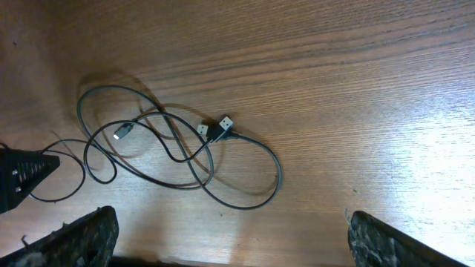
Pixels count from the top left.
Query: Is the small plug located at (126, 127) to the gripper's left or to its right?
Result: Left
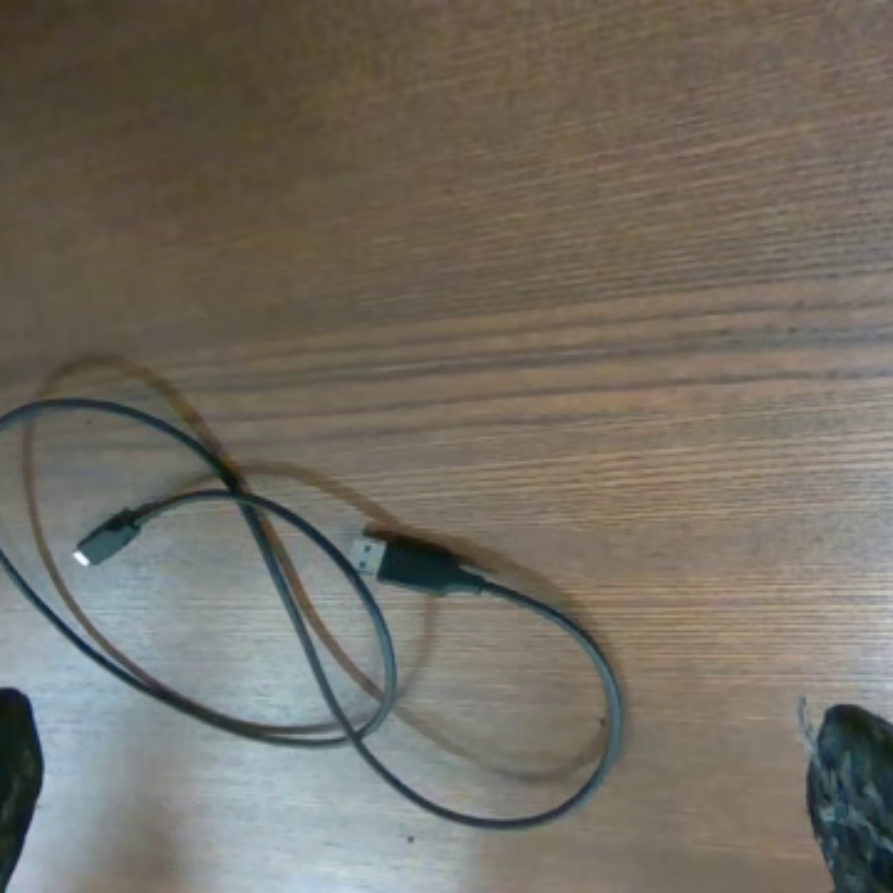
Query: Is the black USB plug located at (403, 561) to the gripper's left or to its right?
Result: Left
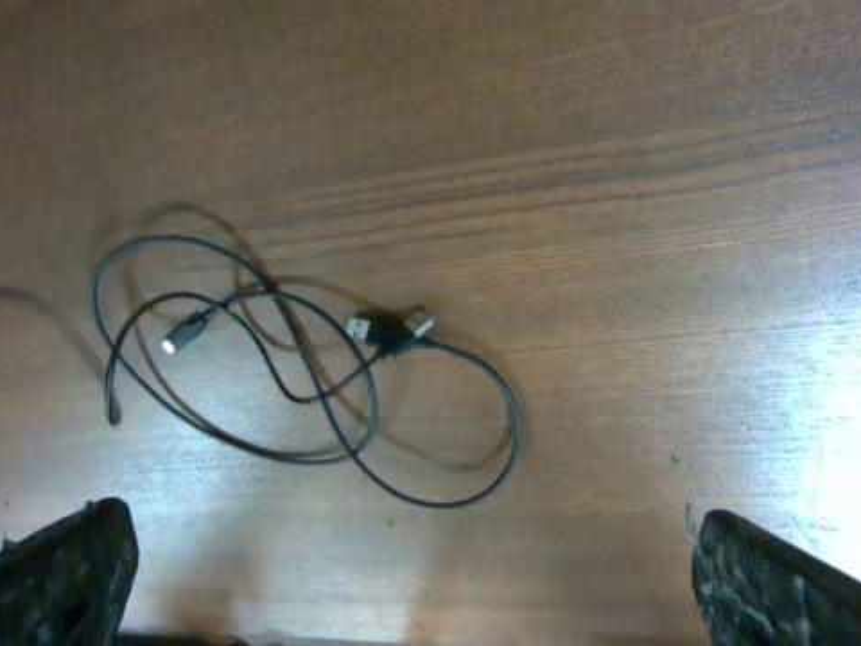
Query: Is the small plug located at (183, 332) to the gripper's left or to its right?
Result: Left
